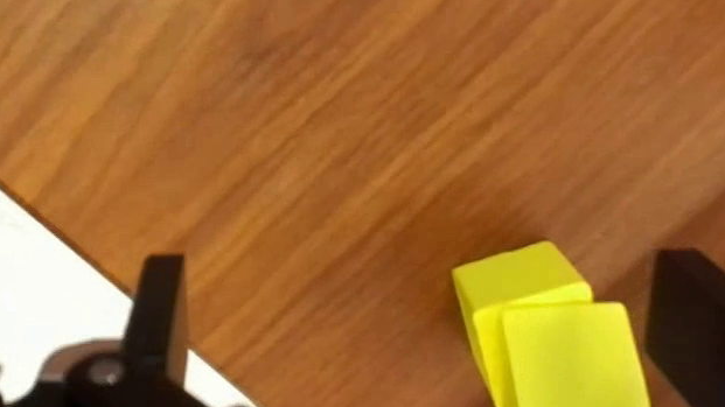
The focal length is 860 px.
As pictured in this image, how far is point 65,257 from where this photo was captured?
1027mm

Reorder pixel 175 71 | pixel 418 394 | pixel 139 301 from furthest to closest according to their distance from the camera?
pixel 418 394 > pixel 175 71 > pixel 139 301

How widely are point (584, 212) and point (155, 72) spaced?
0.12 meters

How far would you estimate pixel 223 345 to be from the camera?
246 millimetres

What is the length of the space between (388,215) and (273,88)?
0.05 metres

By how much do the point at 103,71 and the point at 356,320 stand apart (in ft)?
0.33

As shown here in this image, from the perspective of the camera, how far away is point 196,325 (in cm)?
24.4

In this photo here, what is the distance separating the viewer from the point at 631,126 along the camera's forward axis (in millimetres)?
240

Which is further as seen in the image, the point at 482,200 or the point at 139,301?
the point at 482,200

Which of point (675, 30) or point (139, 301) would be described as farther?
point (675, 30)

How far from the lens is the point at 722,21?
235 millimetres

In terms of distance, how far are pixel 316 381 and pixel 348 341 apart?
0.051 ft

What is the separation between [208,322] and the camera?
0.24 metres

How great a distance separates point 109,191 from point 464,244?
0.10 m

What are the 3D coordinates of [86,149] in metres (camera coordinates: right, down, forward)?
(-0.076, -0.015, 0.230)

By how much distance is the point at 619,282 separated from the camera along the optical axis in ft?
0.82

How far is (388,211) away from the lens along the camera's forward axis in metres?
0.24

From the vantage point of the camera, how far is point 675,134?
0.792 feet

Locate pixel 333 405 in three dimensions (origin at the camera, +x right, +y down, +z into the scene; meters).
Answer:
(-0.009, 0.059, 0.254)

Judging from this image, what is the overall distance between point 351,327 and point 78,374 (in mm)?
144

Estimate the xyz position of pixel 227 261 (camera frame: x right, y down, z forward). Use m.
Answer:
(-0.038, 0.017, 0.240)

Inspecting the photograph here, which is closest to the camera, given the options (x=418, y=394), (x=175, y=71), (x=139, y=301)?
(x=139, y=301)

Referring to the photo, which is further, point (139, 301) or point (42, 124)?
point (42, 124)
